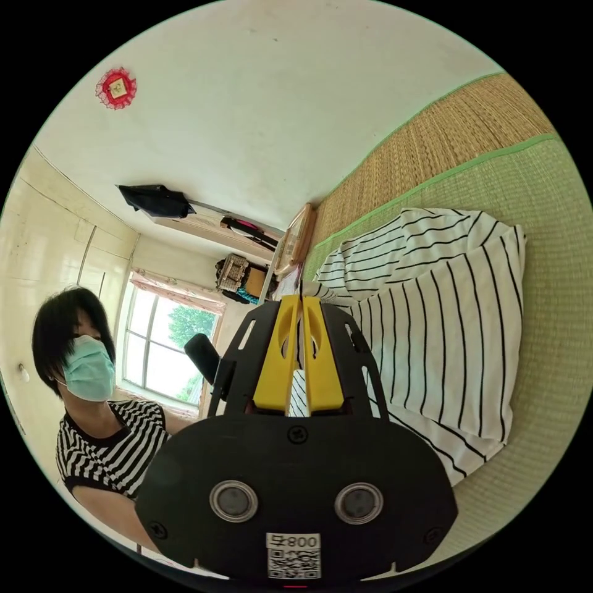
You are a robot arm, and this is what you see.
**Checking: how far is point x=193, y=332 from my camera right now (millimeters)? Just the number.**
2852

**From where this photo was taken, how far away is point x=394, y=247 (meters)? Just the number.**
0.265

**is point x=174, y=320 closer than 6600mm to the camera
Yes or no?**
Yes.

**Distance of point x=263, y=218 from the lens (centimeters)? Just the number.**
105.9

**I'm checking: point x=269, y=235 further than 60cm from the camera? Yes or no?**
Yes.

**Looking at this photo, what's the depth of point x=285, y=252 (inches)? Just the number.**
39.0

